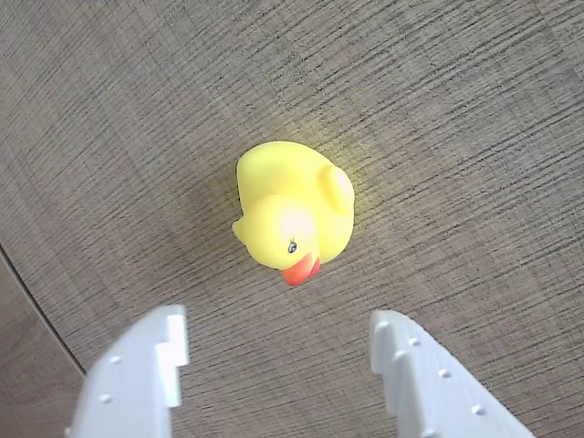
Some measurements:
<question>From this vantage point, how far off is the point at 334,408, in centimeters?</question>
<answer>19.3</answer>
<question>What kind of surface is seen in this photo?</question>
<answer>A greyish-brown wood-grain surface</answer>
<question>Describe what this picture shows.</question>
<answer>A yellow rubber duck with a red-orange beak sits on a greyish-brown surface, with two white gripper fingers at the bottom of the view.</answer>
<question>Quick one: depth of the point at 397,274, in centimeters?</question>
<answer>15.6</answer>
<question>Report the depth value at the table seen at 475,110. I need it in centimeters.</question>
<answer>12.7</answer>
